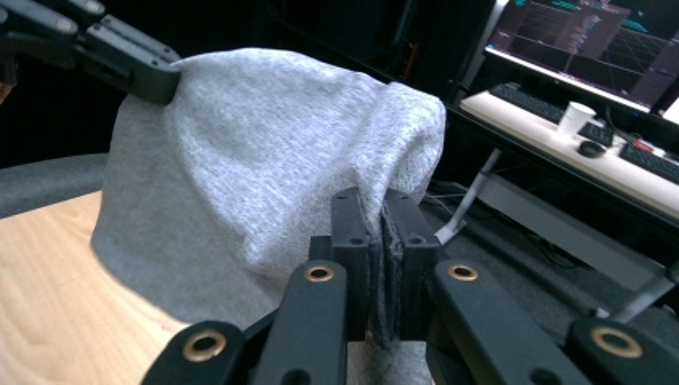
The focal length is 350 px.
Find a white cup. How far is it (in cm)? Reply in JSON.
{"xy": [578, 116], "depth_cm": 105.0}
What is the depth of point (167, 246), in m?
0.209
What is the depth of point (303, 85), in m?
0.179
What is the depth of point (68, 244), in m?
0.472
